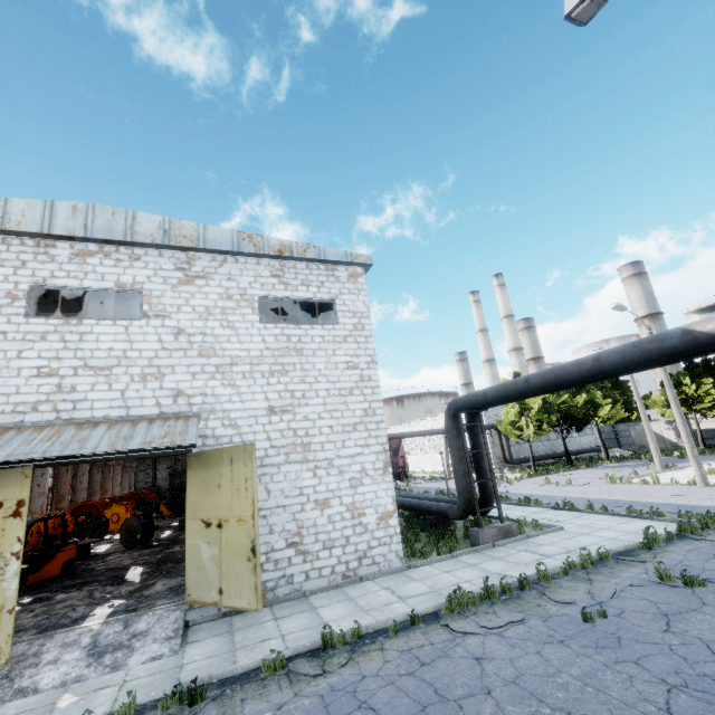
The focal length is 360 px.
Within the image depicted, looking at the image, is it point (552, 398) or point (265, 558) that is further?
point (552, 398)

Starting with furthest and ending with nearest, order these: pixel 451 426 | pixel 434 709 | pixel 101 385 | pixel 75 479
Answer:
pixel 75 479 > pixel 451 426 > pixel 101 385 > pixel 434 709

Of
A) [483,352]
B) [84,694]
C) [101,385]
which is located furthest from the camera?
[483,352]

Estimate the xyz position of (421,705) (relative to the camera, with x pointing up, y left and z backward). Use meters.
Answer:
(-5.11, -0.94, -5.25)

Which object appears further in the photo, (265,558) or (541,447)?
(541,447)

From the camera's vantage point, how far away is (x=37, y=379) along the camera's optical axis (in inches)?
384

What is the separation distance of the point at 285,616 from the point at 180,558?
8051mm

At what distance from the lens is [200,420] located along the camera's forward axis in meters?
10.9

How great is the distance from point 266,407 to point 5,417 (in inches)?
261

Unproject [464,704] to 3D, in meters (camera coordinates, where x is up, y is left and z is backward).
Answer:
(-5.01, -1.54, -5.17)

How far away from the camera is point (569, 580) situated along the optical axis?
355 inches

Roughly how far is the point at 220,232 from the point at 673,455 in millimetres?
45069

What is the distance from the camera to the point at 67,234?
10.8m

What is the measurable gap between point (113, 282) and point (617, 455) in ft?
163

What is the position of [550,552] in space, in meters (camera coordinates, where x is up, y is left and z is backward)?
(-6.10, -6.03, -11.19)

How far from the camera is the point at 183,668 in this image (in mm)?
7051

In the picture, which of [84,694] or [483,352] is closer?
[84,694]

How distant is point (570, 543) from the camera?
12.0 meters

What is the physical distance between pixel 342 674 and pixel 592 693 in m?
3.86

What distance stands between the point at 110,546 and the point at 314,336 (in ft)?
58.2

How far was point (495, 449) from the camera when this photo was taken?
4112 centimetres

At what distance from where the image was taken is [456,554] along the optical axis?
471 inches

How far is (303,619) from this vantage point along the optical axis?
8.61 meters
